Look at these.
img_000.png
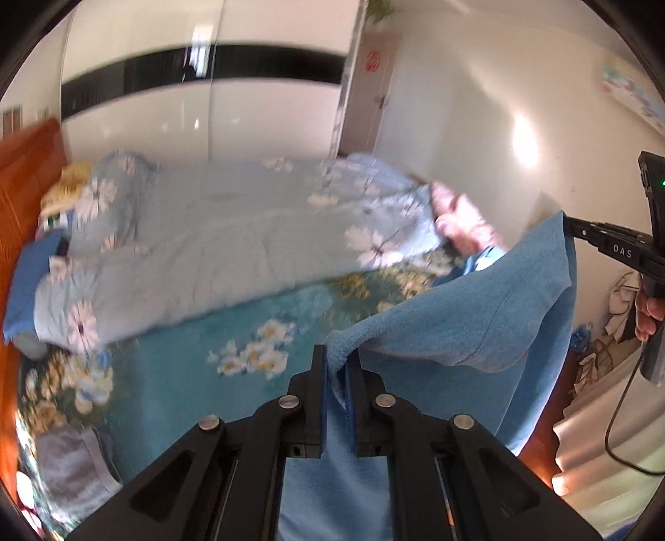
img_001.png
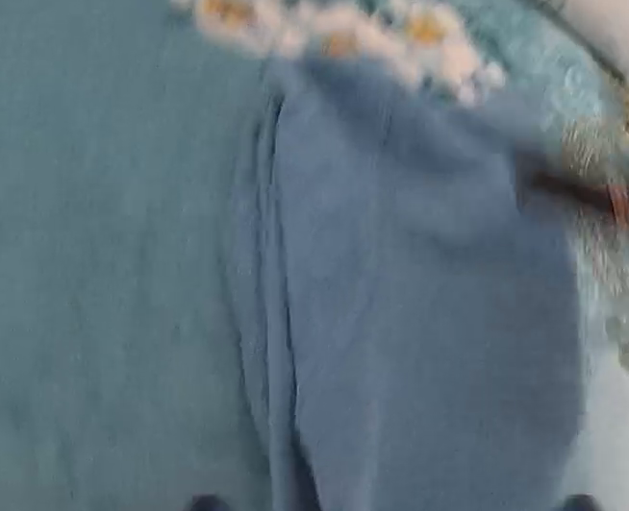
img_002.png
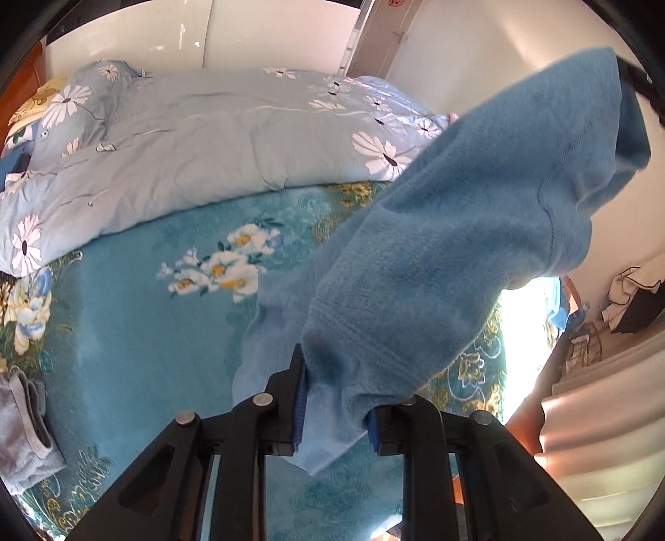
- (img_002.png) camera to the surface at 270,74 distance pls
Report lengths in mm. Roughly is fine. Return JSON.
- {"answer_mm": 896}
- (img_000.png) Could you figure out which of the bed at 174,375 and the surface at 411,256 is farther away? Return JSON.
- {"answer": "surface at 411,256"}
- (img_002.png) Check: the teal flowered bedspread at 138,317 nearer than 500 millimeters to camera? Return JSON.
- {"answer": true}
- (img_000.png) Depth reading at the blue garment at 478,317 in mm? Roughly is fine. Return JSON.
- {"answer_mm": 114}
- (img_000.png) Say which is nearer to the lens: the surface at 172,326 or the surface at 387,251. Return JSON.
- {"answer": "surface at 172,326"}
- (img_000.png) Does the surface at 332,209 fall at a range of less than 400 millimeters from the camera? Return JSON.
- {"answer": false}
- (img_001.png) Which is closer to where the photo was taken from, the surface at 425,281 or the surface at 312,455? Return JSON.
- {"answer": "surface at 312,455"}
